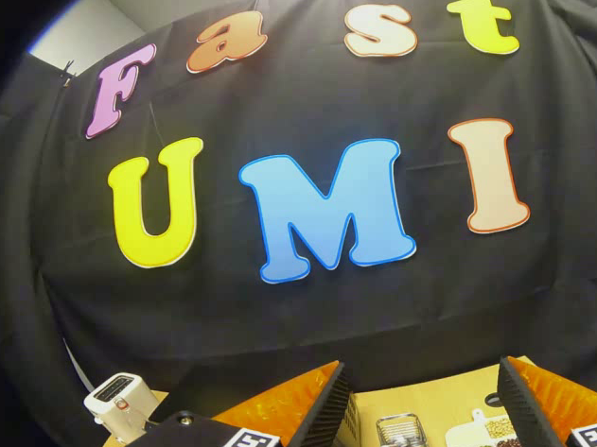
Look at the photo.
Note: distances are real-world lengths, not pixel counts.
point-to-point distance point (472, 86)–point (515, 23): 34.9 cm
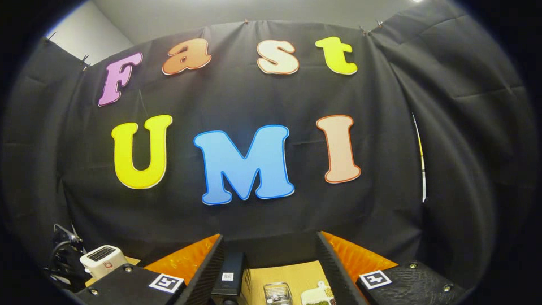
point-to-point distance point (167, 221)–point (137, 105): 54.4 cm
